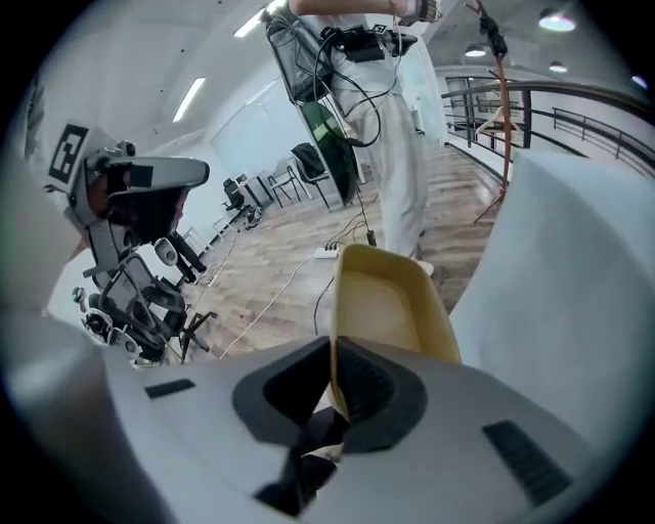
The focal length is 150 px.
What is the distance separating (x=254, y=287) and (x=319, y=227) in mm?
907

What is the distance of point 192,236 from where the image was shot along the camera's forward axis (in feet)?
9.545

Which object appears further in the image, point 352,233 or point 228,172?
point 228,172

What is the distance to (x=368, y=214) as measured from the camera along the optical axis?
4.714ft

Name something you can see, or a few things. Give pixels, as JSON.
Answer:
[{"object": "container", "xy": [387, 303]}]

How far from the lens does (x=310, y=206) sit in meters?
2.197

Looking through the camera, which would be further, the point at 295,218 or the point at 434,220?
the point at 295,218

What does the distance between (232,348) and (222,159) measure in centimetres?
478.9

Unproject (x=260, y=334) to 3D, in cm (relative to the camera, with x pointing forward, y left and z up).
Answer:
(99.4, 52.9, -51.9)

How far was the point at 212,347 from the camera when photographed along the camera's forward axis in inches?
42.45

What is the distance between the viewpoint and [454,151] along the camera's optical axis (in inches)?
69.64

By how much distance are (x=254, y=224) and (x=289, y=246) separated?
5.034 feet

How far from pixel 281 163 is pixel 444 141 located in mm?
3072

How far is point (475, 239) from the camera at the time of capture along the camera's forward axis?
2.595 ft

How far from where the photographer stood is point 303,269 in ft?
4.196

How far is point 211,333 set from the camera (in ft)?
3.954

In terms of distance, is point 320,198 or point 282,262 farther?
point 320,198

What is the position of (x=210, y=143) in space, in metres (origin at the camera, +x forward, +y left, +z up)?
(2.977, 3.438, 3.292)
